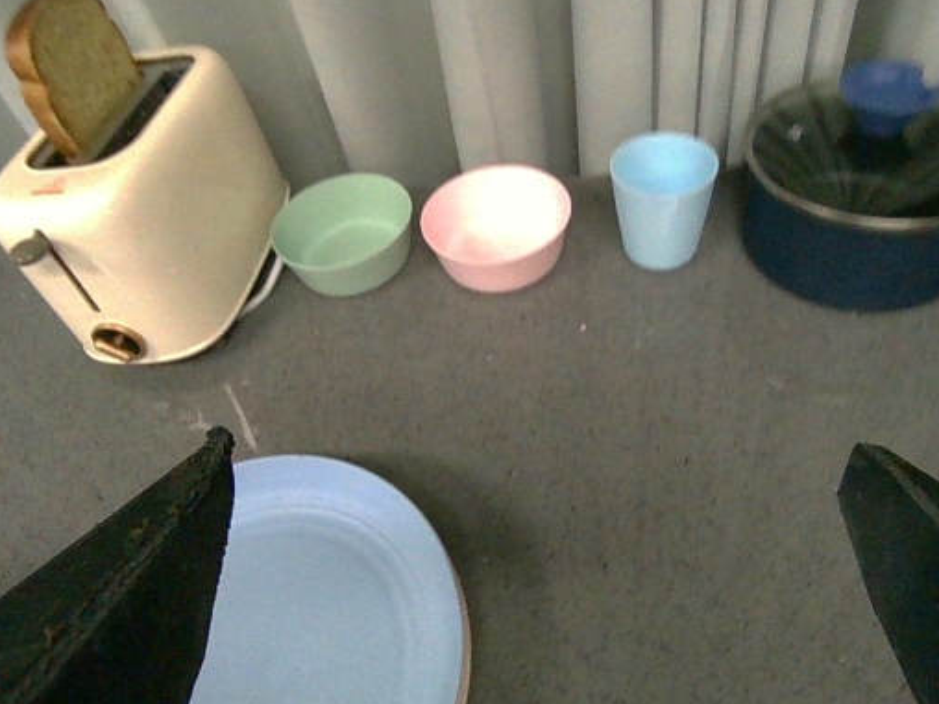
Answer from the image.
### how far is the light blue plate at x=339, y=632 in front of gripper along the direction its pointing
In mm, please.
172

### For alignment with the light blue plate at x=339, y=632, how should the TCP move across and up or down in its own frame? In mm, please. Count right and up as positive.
-77, -279

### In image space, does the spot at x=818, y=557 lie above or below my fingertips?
below

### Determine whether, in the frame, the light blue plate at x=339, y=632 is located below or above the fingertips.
below

